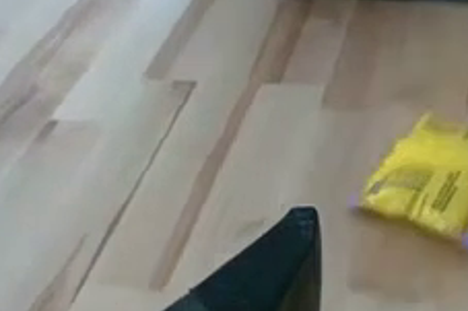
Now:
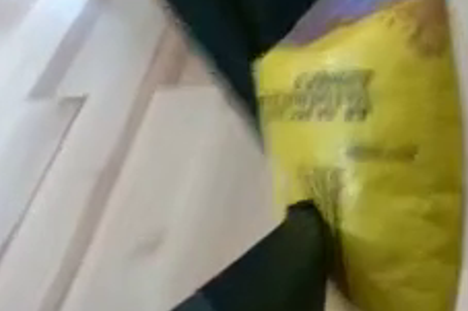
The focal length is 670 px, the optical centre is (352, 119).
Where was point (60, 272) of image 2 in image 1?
[172, 240]
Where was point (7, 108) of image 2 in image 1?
[124, 83]
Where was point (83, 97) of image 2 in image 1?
[193, 82]
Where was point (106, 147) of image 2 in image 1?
[214, 131]
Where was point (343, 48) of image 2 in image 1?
moved
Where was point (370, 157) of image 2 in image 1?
moved
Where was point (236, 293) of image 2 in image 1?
on the gripper
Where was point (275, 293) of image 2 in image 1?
on the gripper
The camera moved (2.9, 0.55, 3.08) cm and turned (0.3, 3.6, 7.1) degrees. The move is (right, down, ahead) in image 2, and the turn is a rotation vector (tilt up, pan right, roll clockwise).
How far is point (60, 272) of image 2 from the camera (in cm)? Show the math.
Same point in image 1: (172, 240)
Lens distortion: small
Corrected for the turn = (172, 240) rotated by (-0.3, -3.6, -7.1) degrees = (143, 270)
Shift in x = 143 - 60 = 83 px
Pixels from centre = 143 - 352 = -209 px
Depth = (focal length × move right - pixels from centre × move ahead) / shift = (670 × 2.9 - (-209) × 3.08) / 83 = (1943 - (-643.72)) / 83 = 2586.72 / 83 = 31.2 cm
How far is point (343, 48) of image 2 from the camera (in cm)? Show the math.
Same point in image 1: it moved, so can't triangulate
Estimated depth ≈ 10.2 cm
